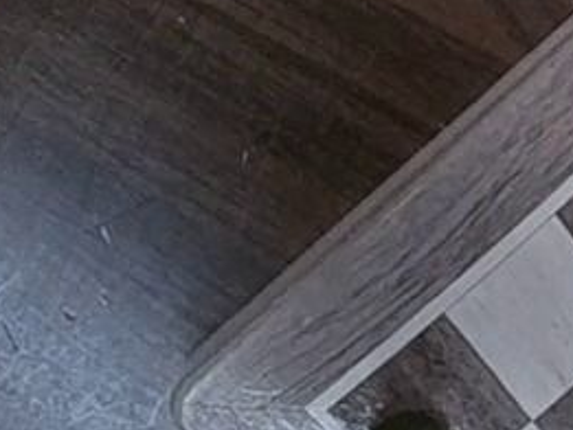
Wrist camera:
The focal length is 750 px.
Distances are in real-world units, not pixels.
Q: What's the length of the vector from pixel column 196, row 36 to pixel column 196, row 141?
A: about 24 mm
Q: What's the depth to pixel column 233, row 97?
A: about 163 mm
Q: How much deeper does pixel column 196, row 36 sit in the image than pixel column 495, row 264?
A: about 21 mm
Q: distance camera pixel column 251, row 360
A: about 143 mm
